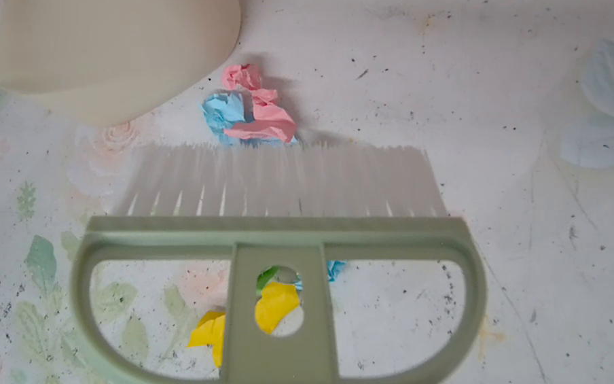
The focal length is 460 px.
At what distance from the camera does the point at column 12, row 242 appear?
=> 40.7 centimeters
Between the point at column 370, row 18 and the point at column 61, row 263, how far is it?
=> 32.6 centimeters
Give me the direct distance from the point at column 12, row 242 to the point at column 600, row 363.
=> 46.3 centimeters
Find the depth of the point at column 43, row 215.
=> 40.5 centimeters
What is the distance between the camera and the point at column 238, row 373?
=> 9.7 centimeters
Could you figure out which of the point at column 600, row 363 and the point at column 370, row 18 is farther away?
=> the point at column 370, row 18
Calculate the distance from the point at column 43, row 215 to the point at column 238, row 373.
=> 38.4 centimeters
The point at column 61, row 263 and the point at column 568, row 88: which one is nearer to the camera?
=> the point at column 568, row 88
